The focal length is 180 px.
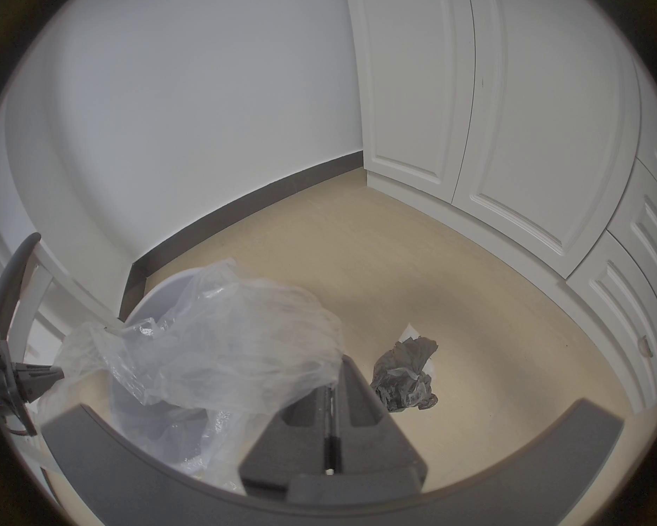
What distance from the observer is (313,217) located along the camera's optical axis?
0.670m

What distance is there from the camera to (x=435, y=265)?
446mm

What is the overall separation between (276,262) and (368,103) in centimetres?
63.3

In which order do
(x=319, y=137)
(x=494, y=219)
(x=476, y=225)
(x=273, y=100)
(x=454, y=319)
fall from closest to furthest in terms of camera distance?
1. (x=454, y=319)
2. (x=494, y=219)
3. (x=476, y=225)
4. (x=273, y=100)
5. (x=319, y=137)

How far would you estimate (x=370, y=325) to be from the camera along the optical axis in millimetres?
370

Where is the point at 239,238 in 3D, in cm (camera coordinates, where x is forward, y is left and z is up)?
(64.8, 34.3, 9.2)

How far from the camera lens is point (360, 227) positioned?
59.4cm

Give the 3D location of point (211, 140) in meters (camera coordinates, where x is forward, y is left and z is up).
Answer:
(0.492, 0.415, 0.431)

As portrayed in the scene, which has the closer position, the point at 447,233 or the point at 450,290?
the point at 450,290

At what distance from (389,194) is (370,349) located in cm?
60.8

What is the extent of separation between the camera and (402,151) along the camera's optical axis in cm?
52.0

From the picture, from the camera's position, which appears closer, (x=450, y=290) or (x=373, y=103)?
(x=450, y=290)

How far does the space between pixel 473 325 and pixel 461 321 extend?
0.030 meters

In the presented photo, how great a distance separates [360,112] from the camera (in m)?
0.740

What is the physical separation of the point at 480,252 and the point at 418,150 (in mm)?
366

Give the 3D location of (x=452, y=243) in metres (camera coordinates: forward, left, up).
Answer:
(0.492, -0.383, 0.060)

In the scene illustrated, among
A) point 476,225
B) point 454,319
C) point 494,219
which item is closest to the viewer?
point 454,319

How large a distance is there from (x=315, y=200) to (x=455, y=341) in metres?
0.698

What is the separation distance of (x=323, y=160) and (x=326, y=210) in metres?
0.315

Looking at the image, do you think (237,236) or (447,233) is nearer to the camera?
(447,233)

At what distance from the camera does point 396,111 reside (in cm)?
44.3

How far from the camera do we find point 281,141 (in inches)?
25.37

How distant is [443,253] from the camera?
0.473 m
